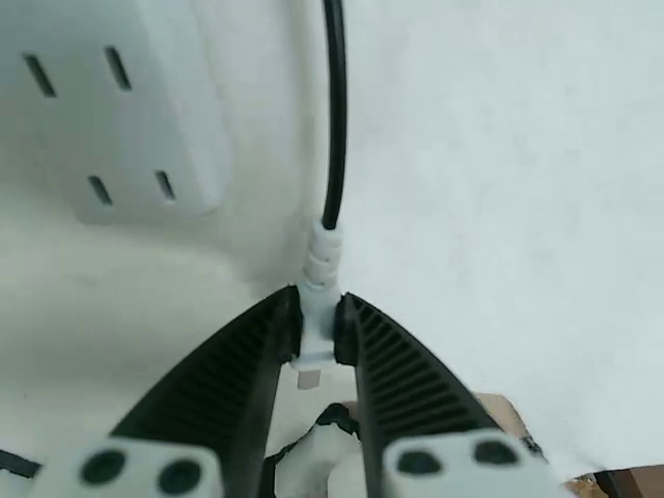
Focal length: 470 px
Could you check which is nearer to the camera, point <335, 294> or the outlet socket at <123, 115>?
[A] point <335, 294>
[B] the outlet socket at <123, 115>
B
